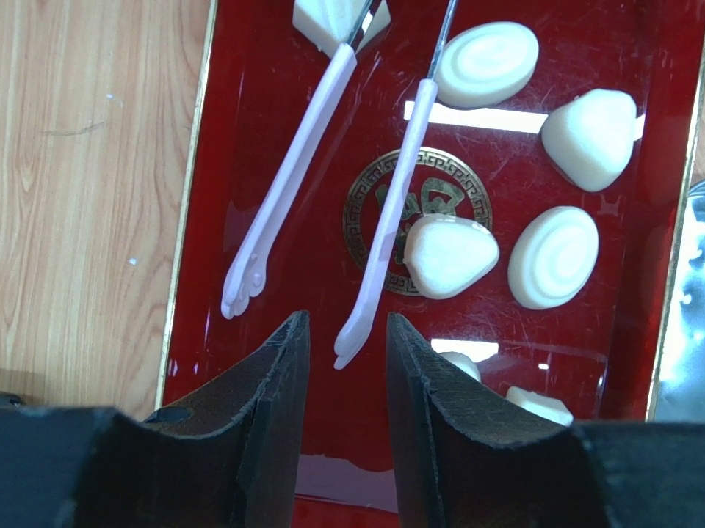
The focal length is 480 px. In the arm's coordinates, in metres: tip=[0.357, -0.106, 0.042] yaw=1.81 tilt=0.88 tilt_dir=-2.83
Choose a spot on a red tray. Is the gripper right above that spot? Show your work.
Red tray: pixel (570, 350)
Where the gripper would land: (350, 327)
Gap right in the picture ≈ 0.080 m
Gap up in the picture ≈ -0.011 m
Picture right, in the arm's axes = (cos(yaw), sin(yaw)) = (cos(1.81), sin(1.81)) = (-0.237, 0.972)
Picture up, in the arm's axes = (-sin(yaw), cos(yaw)) = (-0.972, -0.237)
Move = gap right × picture right + gap up × picture up = 0.080 × (-0.237, 0.972) + (-0.011) × (-0.972, -0.237) = (-0.008, 0.080) m
Goal = tip + move = (0.357, -0.106) + (-0.008, 0.080) = (0.349, -0.026) m
Distance to move = √((-0.008)² + 0.080²) = 0.080 m
Lined up (within 0.02 m)? 0.080 ≥ 0.02, so no
